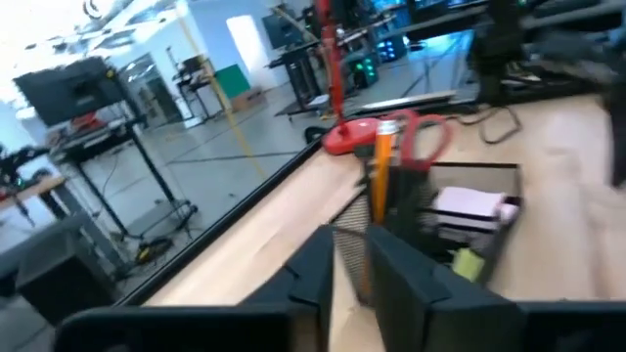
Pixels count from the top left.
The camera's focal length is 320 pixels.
> How far must the arm move sideways so the gripper is aligned with the pencil at pixel column 382, row 176?
A: 5.5 cm left B: 5.5 cm right
B: 5.5 cm right
> How far must the end effector move forward until its tips are level with the pencil at pixel column 382, row 176?
A: 28.8 cm B: 19.5 cm
B: 19.5 cm
